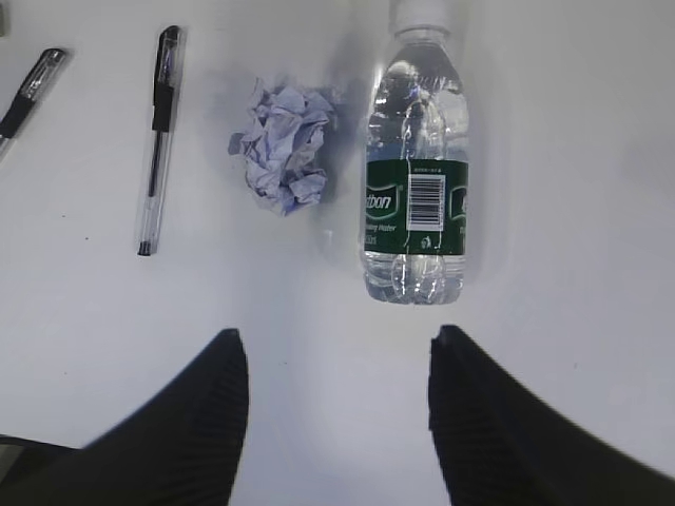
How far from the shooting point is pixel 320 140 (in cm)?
30.5

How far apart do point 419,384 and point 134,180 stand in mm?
237

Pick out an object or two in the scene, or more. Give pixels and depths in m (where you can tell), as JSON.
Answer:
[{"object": "waste paper", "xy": [283, 146], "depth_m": 0.288}, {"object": "water bottle", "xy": [417, 179]}]

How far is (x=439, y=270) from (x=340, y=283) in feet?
0.271

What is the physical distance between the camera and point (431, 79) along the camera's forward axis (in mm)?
297

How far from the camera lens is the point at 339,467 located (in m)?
0.356

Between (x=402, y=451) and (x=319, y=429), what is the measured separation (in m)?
0.059

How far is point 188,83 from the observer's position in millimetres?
348

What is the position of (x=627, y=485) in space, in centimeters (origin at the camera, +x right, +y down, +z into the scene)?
(3.5, 3.0, 6.3)

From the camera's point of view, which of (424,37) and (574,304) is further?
(574,304)

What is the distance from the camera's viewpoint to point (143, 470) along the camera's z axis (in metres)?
0.066

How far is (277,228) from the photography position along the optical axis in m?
0.350

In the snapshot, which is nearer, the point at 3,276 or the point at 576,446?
the point at 576,446

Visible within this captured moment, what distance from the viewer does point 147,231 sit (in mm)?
352

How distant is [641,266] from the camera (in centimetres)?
34.4

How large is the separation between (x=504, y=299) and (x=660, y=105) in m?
0.161

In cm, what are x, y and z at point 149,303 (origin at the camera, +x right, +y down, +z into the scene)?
(-13.0, 4.8, 35.5)

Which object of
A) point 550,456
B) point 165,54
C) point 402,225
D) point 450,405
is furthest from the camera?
point 165,54
